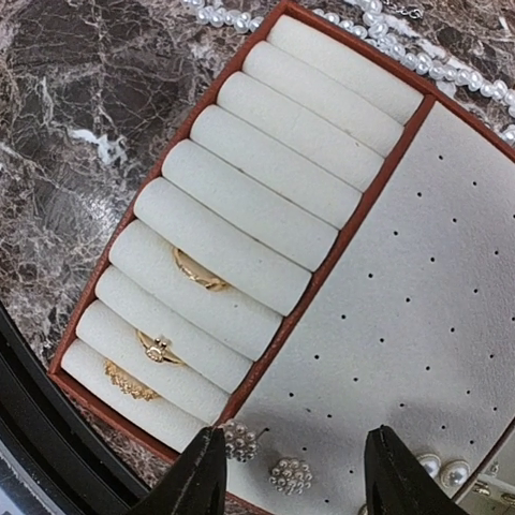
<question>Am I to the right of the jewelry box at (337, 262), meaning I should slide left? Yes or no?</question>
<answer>No.</answer>
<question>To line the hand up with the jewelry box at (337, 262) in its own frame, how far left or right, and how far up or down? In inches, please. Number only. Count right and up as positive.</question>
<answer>(0.5, 1.6)</answer>
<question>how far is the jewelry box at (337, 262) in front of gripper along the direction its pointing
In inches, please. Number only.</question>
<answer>1.3</answer>
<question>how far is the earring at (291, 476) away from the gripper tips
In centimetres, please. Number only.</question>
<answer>2.2</answer>
